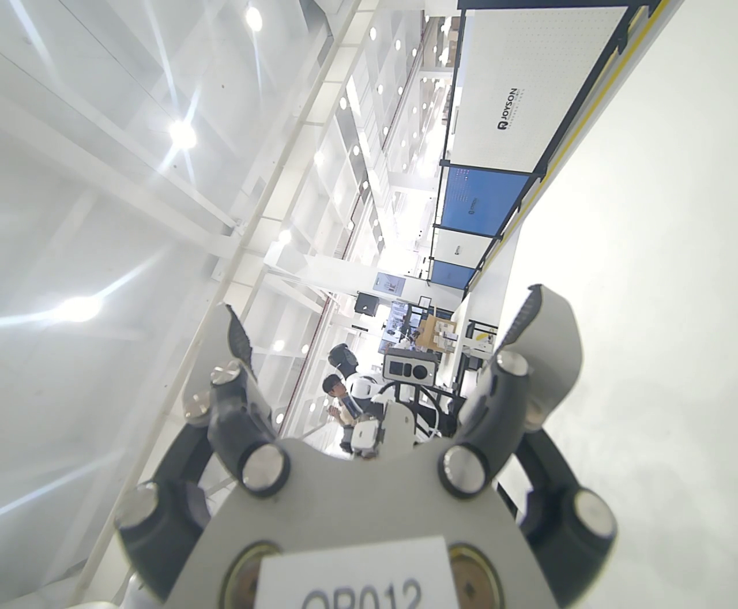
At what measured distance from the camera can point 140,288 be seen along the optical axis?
16.949 feet

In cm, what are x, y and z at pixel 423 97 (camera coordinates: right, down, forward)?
(149.5, -581.8, 780.4)

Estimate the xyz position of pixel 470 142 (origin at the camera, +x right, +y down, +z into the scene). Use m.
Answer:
(0.989, -1.526, 2.663)

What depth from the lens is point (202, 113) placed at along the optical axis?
18.082 feet

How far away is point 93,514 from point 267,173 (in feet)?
27.527

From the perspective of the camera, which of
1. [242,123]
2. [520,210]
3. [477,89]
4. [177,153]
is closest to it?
[477,89]

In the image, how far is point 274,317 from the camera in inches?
299.97

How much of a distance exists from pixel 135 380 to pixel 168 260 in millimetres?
2609

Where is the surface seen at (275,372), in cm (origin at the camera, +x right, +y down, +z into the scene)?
(-293.0, 243.9, 774.6)

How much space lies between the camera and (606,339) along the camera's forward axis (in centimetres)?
26.1

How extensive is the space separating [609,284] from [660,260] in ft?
0.201

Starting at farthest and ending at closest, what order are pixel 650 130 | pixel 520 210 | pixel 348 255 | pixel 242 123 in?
pixel 348 255
pixel 242 123
pixel 520 210
pixel 650 130

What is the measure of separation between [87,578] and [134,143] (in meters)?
7.746

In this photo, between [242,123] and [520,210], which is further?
[242,123]

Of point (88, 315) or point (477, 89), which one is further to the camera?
point (88, 315)

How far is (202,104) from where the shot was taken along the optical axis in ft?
17.981

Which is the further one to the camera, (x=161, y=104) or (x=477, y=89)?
(x=161, y=104)

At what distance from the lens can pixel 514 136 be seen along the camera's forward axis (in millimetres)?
2481

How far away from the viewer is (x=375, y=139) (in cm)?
786.7

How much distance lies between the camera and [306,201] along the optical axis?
7.562 metres

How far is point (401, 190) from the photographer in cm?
777.2

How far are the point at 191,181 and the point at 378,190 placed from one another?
4.873 meters

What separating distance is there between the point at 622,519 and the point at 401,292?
604.7 centimetres
